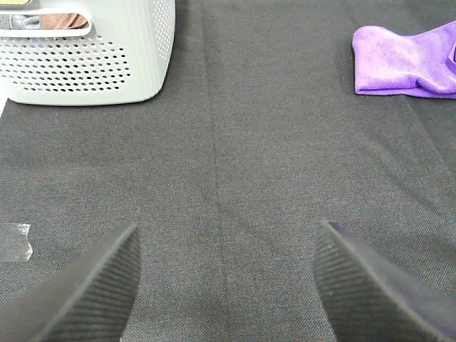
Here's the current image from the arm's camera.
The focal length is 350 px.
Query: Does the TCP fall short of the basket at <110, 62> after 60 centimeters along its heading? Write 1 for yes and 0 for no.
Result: 0
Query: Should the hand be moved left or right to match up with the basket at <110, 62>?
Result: left
